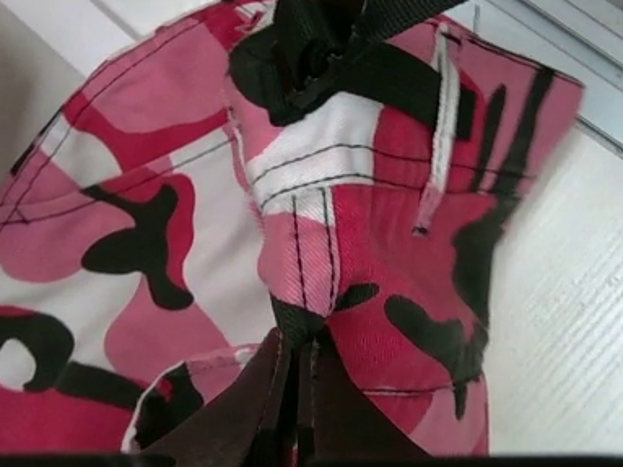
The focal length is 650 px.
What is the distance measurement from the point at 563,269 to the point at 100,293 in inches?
8.75

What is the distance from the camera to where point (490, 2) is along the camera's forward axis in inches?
11.58

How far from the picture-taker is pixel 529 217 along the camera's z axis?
0.972 feet

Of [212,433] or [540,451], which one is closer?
[212,433]

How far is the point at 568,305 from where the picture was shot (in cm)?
29.8

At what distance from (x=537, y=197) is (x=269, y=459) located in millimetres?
250

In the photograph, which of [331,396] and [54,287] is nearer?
[331,396]

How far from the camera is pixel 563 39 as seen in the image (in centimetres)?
29.2

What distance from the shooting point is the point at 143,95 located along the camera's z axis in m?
0.295

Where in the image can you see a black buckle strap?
(322, 41)

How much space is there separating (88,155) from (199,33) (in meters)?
0.077

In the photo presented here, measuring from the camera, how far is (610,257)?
294mm

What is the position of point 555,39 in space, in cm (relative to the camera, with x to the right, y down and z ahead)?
(11.1, -8.8, 29.2)

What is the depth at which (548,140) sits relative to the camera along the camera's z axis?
11.07 inches

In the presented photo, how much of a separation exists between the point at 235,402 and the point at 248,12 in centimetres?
23.2

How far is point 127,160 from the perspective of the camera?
11.90 inches

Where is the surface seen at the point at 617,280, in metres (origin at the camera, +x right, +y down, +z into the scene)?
(0.142, 0.022, 0.294)
